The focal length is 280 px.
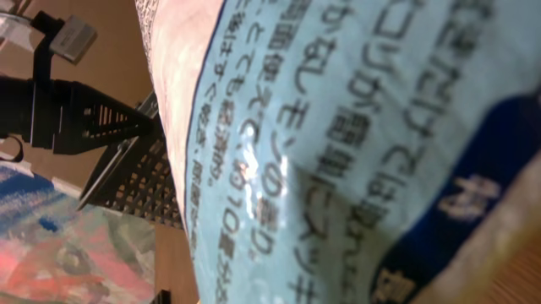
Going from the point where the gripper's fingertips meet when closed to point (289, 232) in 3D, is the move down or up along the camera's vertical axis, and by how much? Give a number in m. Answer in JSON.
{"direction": "up", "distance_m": 0.019}

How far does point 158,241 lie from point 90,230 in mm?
248

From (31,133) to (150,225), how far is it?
0.82 metres

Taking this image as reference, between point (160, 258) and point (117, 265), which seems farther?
point (117, 265)

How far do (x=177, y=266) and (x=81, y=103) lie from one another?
1.774 feet

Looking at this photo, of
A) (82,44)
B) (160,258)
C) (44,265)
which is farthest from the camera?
(44,265)

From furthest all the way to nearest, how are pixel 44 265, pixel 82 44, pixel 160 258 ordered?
pixel 44 265 > pixel 160 258 > pixel 82 44

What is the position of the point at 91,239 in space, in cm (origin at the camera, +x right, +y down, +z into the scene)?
(-58.2, 29.4, 89.9)

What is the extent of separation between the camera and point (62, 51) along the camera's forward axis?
0.27 m

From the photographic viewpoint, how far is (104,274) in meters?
0.95

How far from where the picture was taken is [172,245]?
2.490 ft

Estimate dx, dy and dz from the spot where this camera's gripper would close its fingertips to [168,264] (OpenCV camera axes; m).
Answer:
(-0.259, 0.264, 0.620)

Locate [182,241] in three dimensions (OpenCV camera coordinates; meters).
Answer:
(-0.228, 0.241, 0.730)

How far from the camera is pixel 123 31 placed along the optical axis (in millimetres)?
731

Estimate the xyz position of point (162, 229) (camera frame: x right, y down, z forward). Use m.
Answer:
(-0.333, 0.250, 0.867)

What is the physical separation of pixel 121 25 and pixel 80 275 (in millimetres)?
827

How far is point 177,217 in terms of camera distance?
0.57 metres

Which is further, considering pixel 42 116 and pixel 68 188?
pixel 68 188

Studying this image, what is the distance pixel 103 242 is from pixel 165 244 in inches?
11.38

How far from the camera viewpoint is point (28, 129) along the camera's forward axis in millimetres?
260

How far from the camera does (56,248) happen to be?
0.87 meters

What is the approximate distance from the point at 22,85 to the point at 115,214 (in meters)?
0.75

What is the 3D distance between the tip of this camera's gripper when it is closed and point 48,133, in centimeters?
25.7

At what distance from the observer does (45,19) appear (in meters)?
0.26

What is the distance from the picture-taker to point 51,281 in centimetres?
90.1
